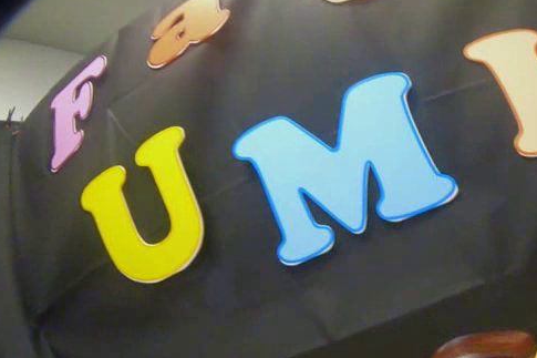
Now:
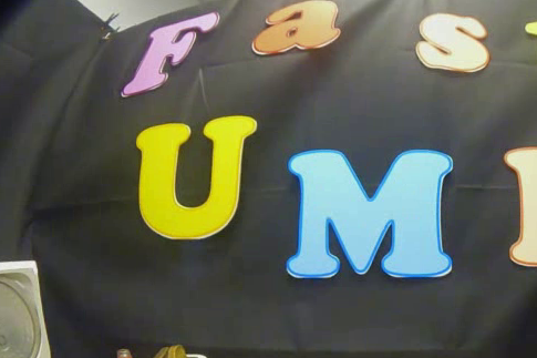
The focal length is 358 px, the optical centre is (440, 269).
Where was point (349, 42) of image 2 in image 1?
[244, 16]
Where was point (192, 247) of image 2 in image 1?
[180, 281]
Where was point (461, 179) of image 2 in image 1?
[425, 91]
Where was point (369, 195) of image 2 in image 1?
[332, 146]
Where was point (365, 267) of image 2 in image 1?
[362, 223]
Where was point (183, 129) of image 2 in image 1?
[117, 170]
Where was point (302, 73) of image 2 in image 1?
[209, 63]
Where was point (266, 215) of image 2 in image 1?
[235, 215]
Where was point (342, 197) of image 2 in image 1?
[305, 160]
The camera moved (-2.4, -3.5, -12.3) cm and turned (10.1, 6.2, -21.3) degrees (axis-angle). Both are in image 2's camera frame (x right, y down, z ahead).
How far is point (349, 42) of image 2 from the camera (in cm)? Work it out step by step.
Same point in image 1: (244, 16)
Lens distortion: too large to triangulate
Estimated depth ~ 70.0 cm
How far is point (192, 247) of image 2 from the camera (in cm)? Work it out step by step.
Same point in image 1: (180, 281)
Lens distortion: too large to triangulate
Estimated depth ~ 66.9 cm
